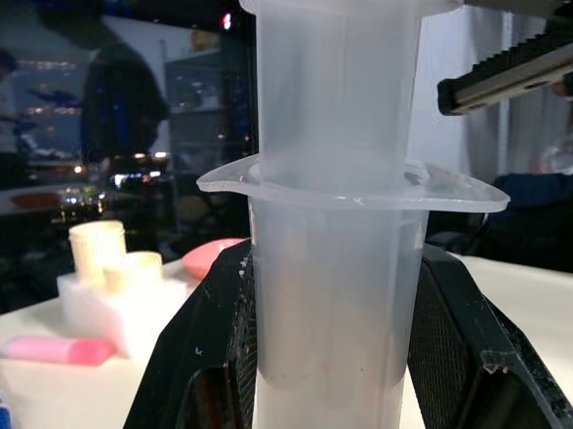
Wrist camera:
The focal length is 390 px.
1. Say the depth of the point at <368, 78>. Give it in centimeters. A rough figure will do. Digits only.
7
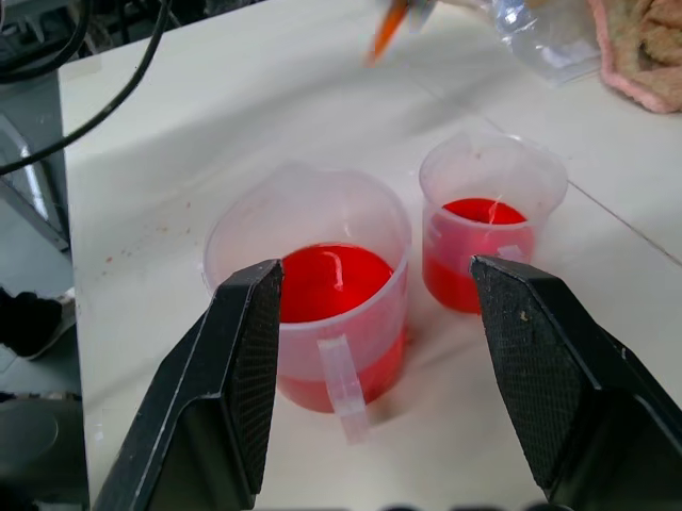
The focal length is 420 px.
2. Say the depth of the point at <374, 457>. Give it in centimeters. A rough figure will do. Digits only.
22
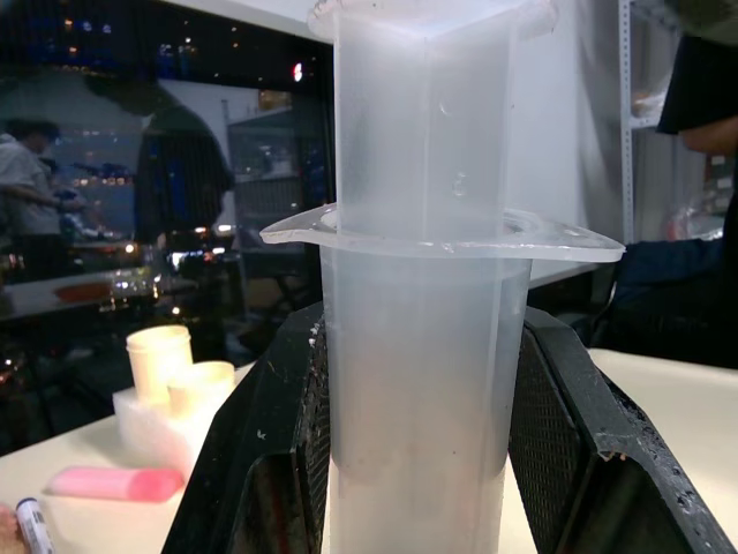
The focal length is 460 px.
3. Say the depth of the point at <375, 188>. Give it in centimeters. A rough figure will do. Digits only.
7
